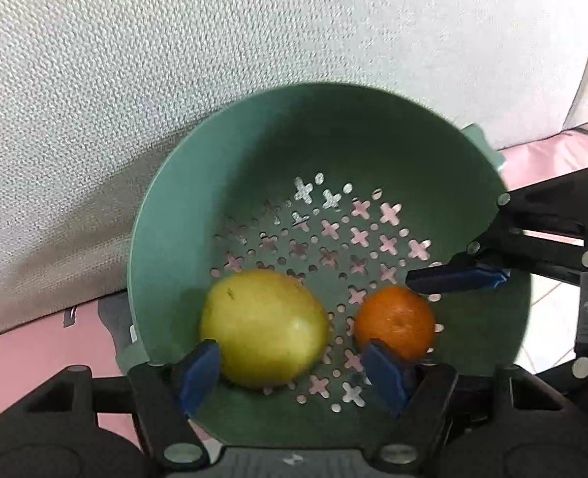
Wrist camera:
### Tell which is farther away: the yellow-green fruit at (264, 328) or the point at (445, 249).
The point at (445, 249).

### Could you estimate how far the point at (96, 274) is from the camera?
23.1 cm.

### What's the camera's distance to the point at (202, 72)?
17.5 cm.

